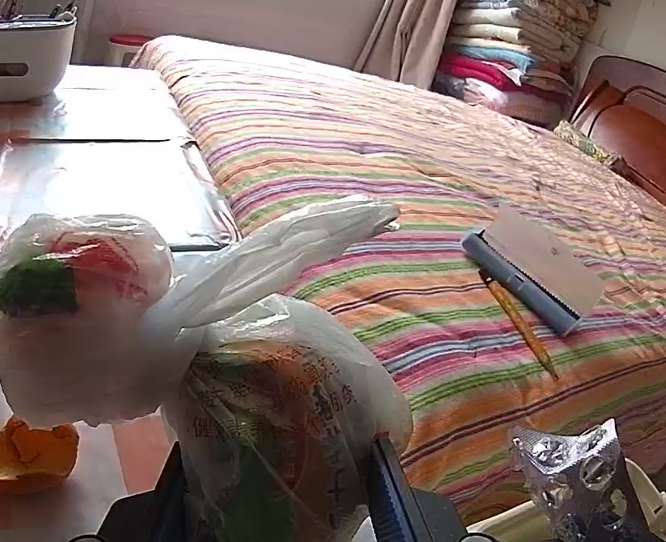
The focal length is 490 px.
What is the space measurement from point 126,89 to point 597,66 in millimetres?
2477

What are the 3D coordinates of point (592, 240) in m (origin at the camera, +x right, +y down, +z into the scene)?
(0.459, -0.066, 0.789)

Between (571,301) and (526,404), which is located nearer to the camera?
(526,404)

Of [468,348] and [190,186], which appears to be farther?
[190,186]

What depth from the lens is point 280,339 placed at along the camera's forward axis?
0.351 feet

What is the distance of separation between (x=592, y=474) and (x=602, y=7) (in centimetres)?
302.9

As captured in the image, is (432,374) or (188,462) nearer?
(188,462)

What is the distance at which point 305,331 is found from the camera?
0.112 m

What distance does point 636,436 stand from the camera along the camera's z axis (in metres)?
0.565

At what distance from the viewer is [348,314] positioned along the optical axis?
38.8 cm

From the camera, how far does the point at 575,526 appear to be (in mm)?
129

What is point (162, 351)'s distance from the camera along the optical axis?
0.301 feet

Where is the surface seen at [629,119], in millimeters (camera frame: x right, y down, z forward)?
(1466, -783, 2035)

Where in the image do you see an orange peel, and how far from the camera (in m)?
(33,455), 0.170 m

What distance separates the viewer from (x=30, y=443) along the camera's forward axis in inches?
6.61

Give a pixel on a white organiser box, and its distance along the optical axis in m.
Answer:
[7, 55], 0.513 m

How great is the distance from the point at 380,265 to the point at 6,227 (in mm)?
322

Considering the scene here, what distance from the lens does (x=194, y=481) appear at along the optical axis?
94mm

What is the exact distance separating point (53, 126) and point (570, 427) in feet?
2.148
